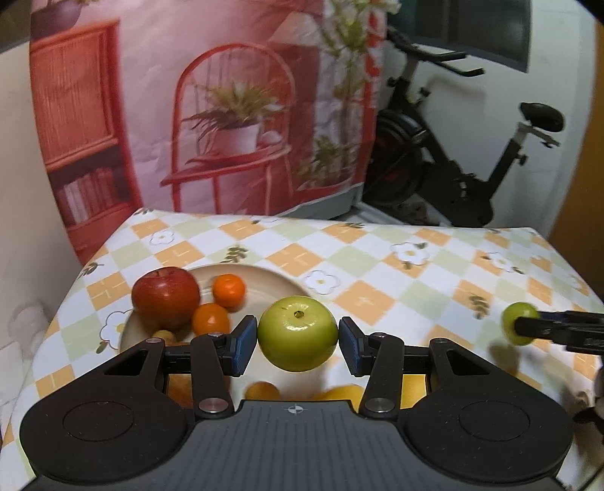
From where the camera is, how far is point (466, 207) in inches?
43.18

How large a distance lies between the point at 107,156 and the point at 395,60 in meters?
1.271

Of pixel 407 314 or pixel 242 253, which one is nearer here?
pixel 407 314

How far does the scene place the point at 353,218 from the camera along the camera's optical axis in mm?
1415

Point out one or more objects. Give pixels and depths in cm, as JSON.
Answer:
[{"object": "beige plate", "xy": [261, 273], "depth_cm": 31.0}, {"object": "printed backdrop", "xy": [226, 113], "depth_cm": 68.5}, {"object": "red apple", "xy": [165, 297], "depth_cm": 22.9}, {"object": "exercise bike", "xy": [453, 162], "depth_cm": 96.4}, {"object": "light green apple", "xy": [298, 332], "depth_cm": 13.6}]

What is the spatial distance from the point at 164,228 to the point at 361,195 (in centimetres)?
124.7

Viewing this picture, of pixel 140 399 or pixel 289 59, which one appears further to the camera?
pixel 289 59

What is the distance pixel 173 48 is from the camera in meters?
0.481

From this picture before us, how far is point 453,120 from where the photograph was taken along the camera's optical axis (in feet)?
3.910

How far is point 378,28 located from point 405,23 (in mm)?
649

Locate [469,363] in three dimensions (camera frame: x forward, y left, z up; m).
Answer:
(0.075, -0.056, -0.035)

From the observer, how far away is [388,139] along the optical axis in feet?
4.048

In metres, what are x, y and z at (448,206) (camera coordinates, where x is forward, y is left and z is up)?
(1.189, -0.723, 0.234)

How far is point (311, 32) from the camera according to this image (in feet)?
2.311

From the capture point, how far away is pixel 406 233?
44.7 centimetres

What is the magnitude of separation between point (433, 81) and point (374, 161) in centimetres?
59.6

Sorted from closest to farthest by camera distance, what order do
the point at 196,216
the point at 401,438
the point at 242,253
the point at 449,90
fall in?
the point at 401,438
the point at 242,253
the point at 196,216
the point at 449,90

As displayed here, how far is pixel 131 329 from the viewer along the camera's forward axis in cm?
23.3
